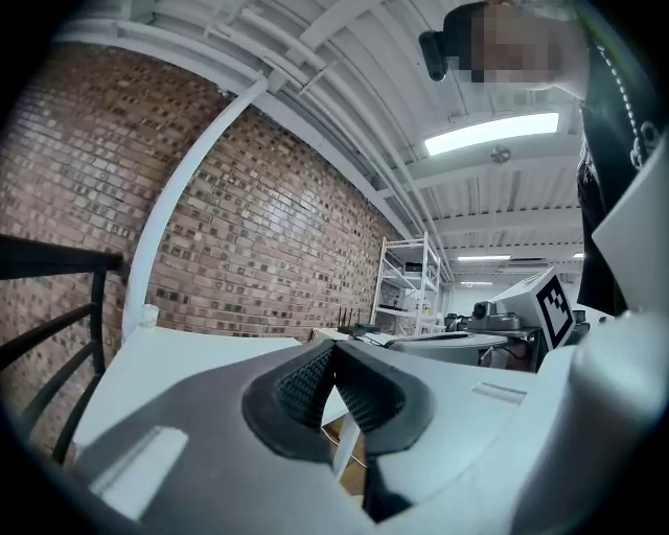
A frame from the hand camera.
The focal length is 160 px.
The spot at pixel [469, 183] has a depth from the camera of 1963 millimetres.
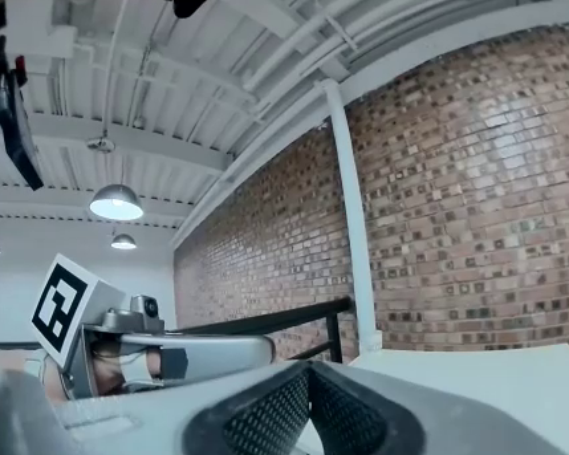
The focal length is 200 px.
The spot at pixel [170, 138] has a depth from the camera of 2266 millimetres.
